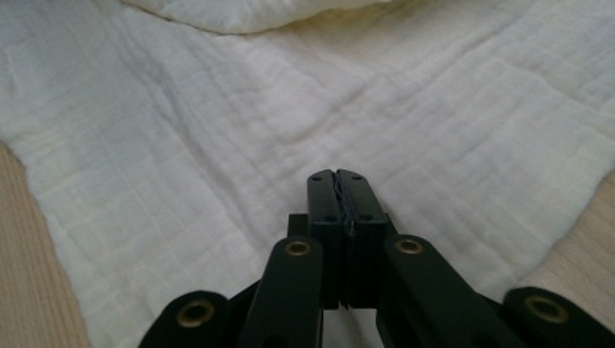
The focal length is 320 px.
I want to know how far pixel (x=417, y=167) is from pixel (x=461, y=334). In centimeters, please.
7.8 centimetres.
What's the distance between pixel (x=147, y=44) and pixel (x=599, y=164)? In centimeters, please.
19.9 centimetres.
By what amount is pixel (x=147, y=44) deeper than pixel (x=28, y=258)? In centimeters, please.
3.9 centimetres.
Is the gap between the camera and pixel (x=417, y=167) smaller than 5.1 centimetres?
No.
